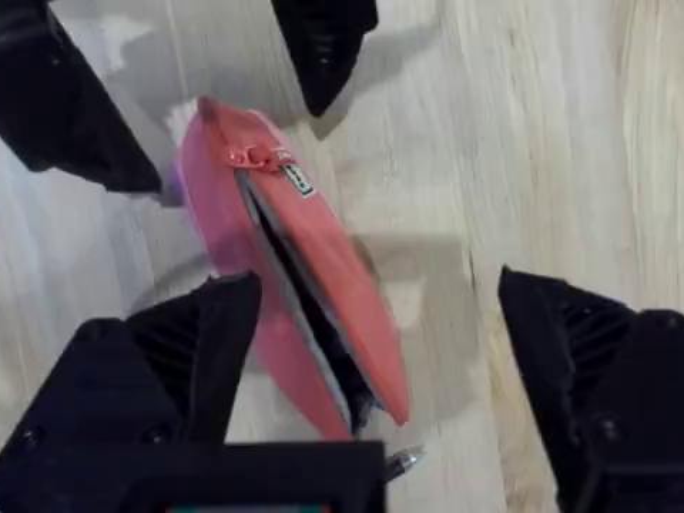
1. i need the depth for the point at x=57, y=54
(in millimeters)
214 millimeters.
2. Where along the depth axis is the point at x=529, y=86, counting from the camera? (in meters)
0.383 meters.
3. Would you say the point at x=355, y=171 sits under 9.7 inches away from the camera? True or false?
False.
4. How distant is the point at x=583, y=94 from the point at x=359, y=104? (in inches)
6.8 inches.
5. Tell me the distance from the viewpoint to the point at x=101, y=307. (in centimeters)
37.0 centimeters.
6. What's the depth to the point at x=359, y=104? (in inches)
14.7 inches.
